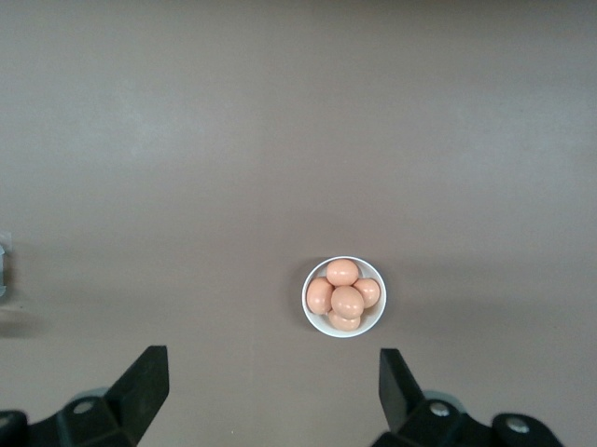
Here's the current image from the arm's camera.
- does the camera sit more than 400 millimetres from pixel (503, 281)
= yes
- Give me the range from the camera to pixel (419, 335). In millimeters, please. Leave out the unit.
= 565
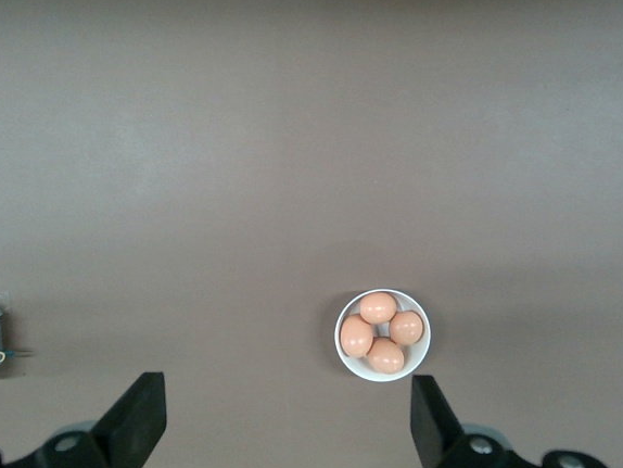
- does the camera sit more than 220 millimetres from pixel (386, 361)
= yes
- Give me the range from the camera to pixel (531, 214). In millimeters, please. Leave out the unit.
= 550
